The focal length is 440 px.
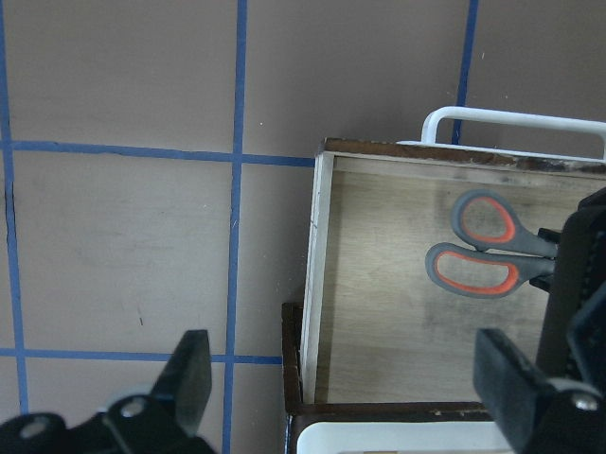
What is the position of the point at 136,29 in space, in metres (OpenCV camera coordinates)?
(-0.176, -0.199, 0.446)

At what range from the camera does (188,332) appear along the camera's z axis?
0.457 ft

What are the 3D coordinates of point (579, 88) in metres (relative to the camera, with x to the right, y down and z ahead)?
(0.298, -0.153, 0.489)

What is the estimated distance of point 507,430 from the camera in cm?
11.9

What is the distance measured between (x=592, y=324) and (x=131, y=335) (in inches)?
18.66

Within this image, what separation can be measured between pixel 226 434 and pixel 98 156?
36.1 centimetres

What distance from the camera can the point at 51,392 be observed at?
51.8cm

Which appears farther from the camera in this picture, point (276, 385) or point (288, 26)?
point (276, 385)

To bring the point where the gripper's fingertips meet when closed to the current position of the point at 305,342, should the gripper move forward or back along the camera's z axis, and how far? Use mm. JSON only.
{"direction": "forward", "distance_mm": 197}

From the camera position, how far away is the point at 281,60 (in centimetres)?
46.2

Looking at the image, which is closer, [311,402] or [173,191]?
[311,402]

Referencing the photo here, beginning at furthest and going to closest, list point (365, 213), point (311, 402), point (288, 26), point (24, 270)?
point (24, 270), point (288, 26), point (365, 213), point (311, 402)

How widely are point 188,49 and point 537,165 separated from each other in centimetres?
34.7

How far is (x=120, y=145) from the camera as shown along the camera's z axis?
46.8 centimetres

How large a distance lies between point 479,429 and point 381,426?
7.0 cm

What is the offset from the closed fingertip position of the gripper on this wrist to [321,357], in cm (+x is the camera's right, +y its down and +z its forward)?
(-0.2, 7.7, 23.1)

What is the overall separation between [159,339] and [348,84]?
1.175 feet

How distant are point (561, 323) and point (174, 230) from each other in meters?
0.39

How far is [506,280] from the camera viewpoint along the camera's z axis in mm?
351

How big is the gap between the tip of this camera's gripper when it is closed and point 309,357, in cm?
19.7

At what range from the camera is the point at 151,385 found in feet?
1.72

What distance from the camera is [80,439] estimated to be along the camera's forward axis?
0.10 metres

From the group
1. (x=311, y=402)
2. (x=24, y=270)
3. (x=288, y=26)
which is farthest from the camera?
(x=24, y=270)

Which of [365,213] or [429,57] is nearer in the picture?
[365,213]

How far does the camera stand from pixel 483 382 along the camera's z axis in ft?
0.44

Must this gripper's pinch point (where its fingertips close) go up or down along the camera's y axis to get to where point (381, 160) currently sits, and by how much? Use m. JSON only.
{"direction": "up", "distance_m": 0.086}

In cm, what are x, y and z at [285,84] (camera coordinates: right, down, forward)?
(-2.7, -14.9, 46.7)
